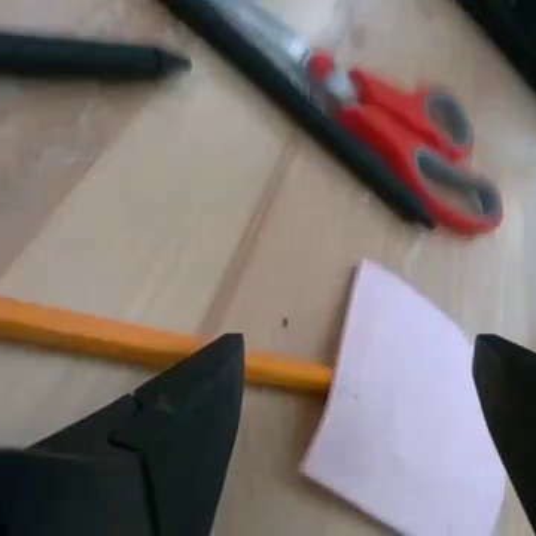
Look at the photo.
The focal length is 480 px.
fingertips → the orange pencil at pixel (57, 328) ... 6.1 cm
